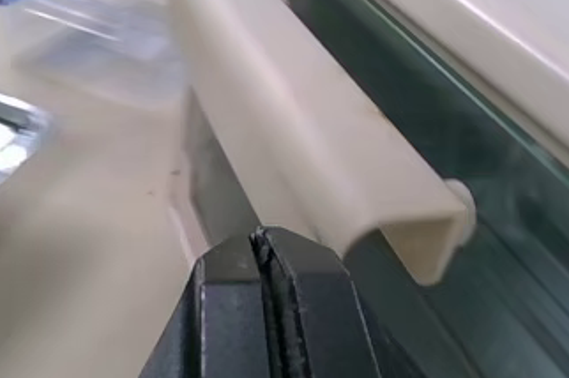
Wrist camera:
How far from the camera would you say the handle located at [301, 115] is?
0.136 m

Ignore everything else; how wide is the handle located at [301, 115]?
0.033 m

